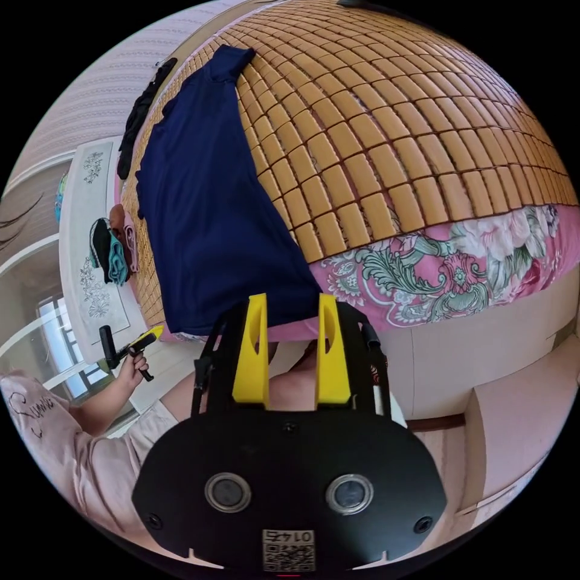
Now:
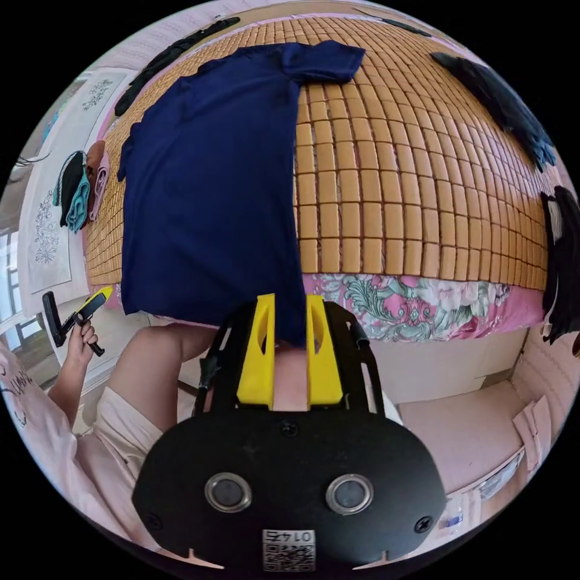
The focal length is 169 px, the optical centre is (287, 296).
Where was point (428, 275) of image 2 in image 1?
[460, 217]
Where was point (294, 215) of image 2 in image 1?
[280, 206]
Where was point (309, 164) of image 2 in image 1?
[277, 151]
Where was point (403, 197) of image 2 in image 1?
[386, 135]
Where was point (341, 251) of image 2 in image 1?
[341, 224]
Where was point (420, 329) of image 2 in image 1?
[473, 295]
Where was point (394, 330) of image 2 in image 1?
[441, 304]
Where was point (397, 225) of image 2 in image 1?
[393, 168]
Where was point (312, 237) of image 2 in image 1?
[305, 221]
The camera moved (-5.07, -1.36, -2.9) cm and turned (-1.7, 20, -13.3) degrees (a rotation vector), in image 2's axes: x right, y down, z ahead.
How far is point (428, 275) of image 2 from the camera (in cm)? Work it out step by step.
Match in image 1: (460, 217)
Lens distortion: too large to triangulate
Depth ~ 16.2 cm
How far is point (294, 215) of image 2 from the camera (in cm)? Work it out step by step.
Match in image 1: (280, 206)
Lens distortion: too large to triangulate
Depth ~ 19.5 cm
